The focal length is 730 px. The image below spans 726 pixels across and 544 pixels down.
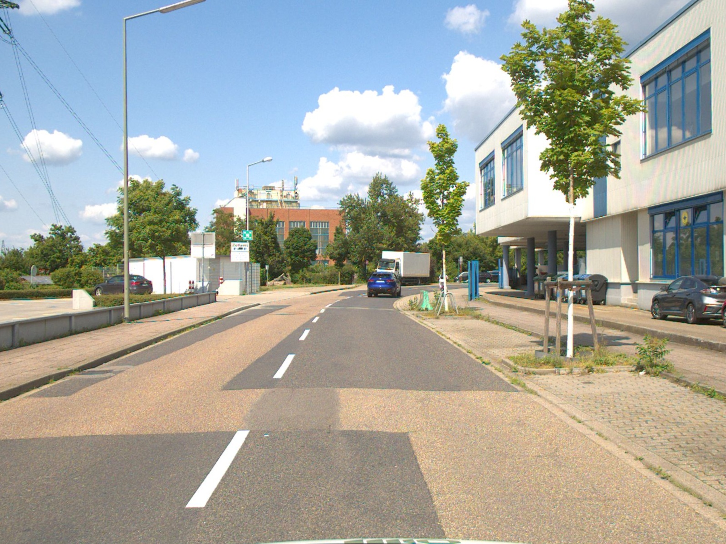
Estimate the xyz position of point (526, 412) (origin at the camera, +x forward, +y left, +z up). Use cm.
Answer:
(784, -175, -144)

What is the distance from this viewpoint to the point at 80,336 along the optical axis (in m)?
16.2

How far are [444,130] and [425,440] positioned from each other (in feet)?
69.1

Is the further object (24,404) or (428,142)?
(428,142)

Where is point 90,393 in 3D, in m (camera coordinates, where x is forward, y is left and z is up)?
(9.13, 3.39, -1.45)

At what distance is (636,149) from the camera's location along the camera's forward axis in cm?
3130

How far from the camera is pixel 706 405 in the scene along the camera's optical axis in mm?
8274

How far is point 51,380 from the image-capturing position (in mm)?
10486

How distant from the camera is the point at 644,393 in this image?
30.0ft

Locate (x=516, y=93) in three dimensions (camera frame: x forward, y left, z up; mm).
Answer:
(12807, -2688, 2985)

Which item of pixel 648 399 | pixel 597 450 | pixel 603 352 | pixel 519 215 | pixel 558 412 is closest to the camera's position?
pixel 597 450

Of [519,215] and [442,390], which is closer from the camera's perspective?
[442,390]

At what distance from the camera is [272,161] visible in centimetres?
4900

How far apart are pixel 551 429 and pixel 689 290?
17.7m

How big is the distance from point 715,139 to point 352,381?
770 inches

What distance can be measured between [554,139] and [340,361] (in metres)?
5.04

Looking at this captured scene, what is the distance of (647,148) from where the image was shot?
101 feet

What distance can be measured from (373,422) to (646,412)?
3.00 meters

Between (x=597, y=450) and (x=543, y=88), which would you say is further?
(x=543, y=88)

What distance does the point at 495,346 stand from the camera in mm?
15542

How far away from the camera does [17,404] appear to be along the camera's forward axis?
27.8ft

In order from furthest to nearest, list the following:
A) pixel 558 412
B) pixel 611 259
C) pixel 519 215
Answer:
pixel 519 215, pixel 611 259, pixel 558 412

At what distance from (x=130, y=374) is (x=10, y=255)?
72.2 metres
